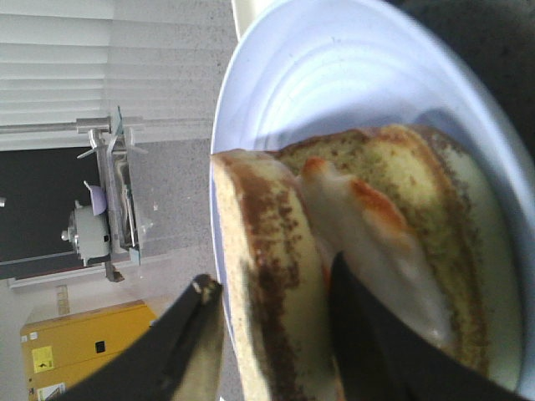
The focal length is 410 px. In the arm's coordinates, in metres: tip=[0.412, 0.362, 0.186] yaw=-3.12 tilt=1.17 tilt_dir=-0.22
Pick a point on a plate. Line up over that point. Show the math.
Plate: at (318, 67)
Where the gripper would land: (275, 303)
Gap right in the image: about -0.057 m (as if seen from straight overhead; perspective puts the point's pixel right of the landing spot)
Gap up in the image: about 0.075 m
Image right, in the arm's axes = (cos(yaw), sin(yaw)) = (cos(-3.12), sin(-3.12)) = (-1.000, -0.022)
Image up, in the arm's axes = (-sin(yaw), cos(yaw)) = (0.022, -1.000)
Move = gap right * image right + gap up * image up = -0.057 * (-1.000, -0.022) + 0.075 * (0.022, -1.000) = (0.059, -0.074) m
New position = tip + move = (0.412, 0.362) + (0.059, -0.074) = (0.471, 0.288) m
Distance to move = sqrt(0.059^2 + (-0.074)^2) = 0.095 m
Already lined up (within 0.02 m)? 0.095 >= 0.02, so no
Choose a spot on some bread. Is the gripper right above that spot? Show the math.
Bread: at (279, 319)
Where the gripper would land: (275, 303)
Gap right in the image: about 0.014 m
Gap up in the image: about 0.003 m
Image right, in the arm's axes = (cos(yaw), sin(yaw)) = (cos(-3.12), sin(-3.12)) = (-1.000, -0.022)
Image up, in the arm's axes = (-sin(yaw), cos(yaw)) = (0.022, -1.000)
Move = gap right * image right + gap up * image up = 0.014 * (-1.000, -0.022) + 0.003 * (0.022, -1.000) = (-0.014, -0.003) m
New position = tip + move = (0.412, 0.362) + (-0.014, -0.003) = (0.398, 0.359) m
Distance to move = sqrt((-0.014)^2 + (-0.003)^2) = 0.014 m
Lined up (within 0.02 m)? 0.014 < 0.02, so yes
